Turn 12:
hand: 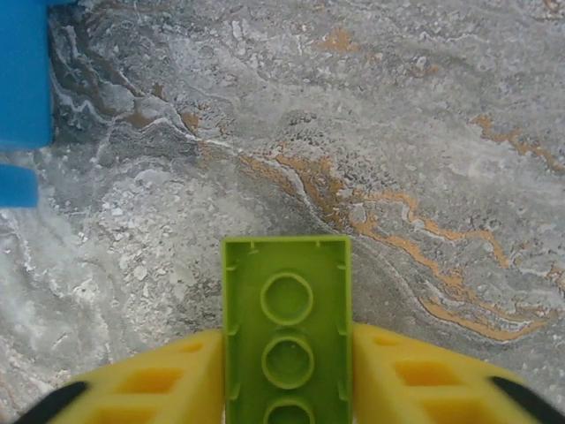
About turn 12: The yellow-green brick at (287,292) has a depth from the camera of 8.7 centimetres.
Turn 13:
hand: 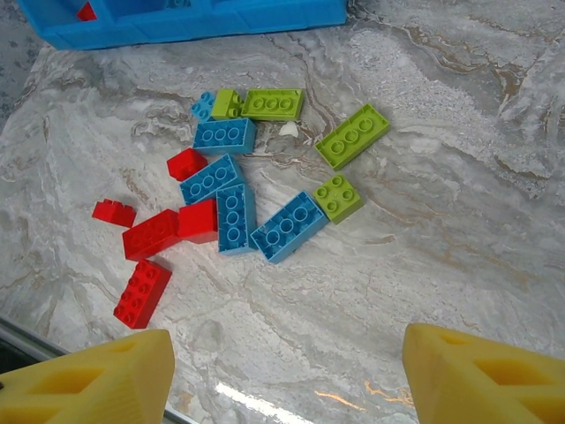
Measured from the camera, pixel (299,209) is 30.4 centimetres away.
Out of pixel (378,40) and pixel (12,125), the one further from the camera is pixel (12,125).
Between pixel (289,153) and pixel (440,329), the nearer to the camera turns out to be pixel (440,329).
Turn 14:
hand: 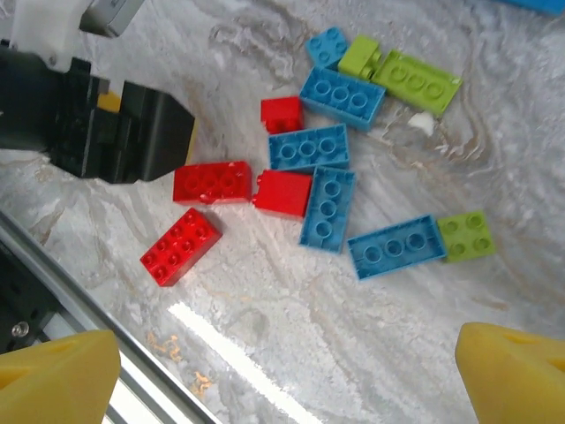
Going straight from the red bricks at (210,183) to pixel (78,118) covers 11.4 centimetres.
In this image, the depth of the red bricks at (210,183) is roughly 29.1 centimetres.
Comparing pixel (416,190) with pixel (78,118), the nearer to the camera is pixel (78,118).
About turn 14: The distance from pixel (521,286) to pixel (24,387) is 28.4 centimetres.
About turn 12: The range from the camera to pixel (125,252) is 10.1 centimetres.
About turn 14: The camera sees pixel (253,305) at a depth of 28.2 centimetres.
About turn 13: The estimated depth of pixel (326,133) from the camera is 33.9 centimetres.
